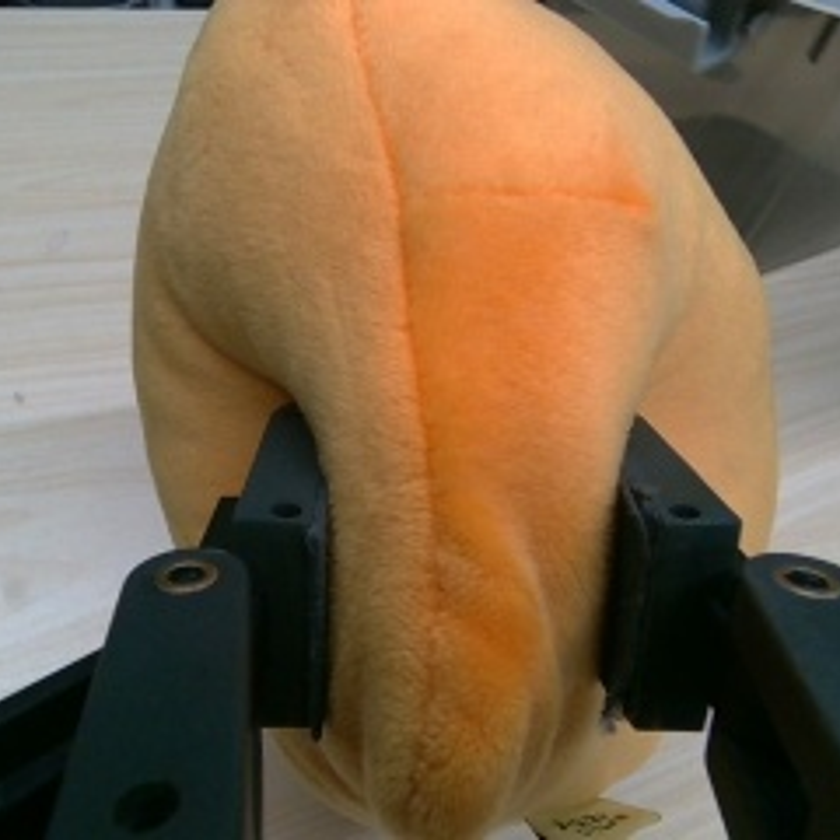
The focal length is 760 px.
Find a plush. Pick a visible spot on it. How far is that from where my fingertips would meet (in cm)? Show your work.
Where the fingertips would meet: pixel (454, 463), depth ≈ 11.2 cm
Plush: pixel (442, 260), depth ≈ 8.1 cm
Ahead = object depth - fingertip depth = 8.1 - 11.2 = -3.1 cm
Right of the fingertips ≈ -0.4 cm
Down from the fingertips ≈ -2.3 cm
Total distance = √(ahead² + right² + down²) = √((-3.1)² + (-0.4)² + (-2.3)²) = 3.9 cm
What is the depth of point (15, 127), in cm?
33.6
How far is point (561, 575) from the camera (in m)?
0.080
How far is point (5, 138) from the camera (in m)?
0.329
